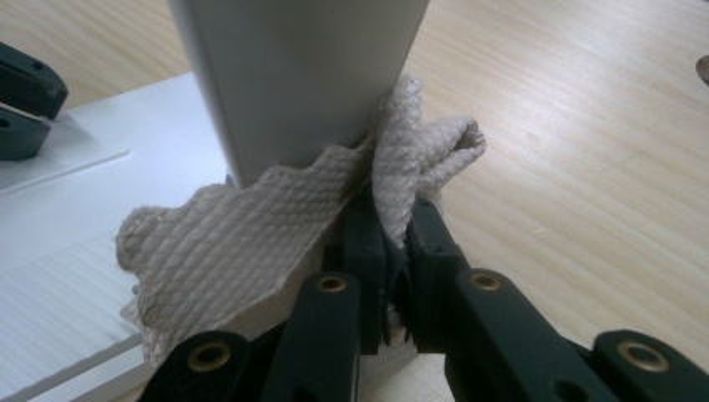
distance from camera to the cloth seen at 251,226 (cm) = 9
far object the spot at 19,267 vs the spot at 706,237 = spot at 706,237
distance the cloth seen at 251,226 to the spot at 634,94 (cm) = 22
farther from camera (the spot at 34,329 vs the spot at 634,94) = spot at 634,94
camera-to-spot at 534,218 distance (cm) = 15
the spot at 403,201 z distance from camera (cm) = 9
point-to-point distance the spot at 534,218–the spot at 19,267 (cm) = 19
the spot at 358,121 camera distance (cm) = 9
